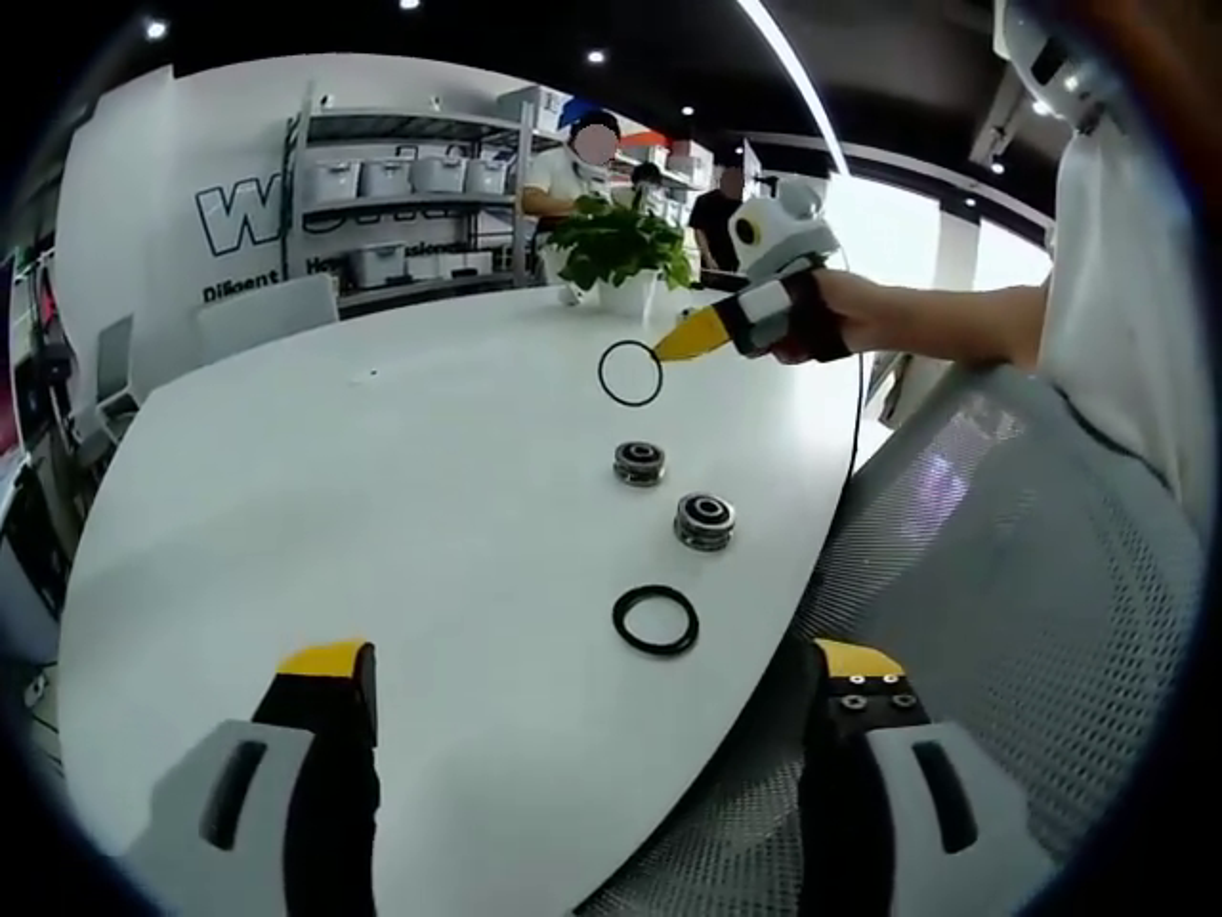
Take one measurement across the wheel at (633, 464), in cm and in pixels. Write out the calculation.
Actual size ≈ 3.9 cm
Edge pixels: (613, 464), (663, 464)
Size in pixels = 663 - 613 = 50 px
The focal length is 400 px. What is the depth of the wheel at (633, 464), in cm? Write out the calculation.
Distance = focal length × actual size / size in pixels = 400 × 3.9 / 50 = 31.2 cm
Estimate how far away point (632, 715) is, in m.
0.158
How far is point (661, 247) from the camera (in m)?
0.824
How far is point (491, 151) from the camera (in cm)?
232.8
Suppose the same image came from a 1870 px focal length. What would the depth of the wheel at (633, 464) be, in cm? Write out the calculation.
Distance = focal length × actual size / size in pixels = 1870 × 3.9 / 50 = 145.9 cm
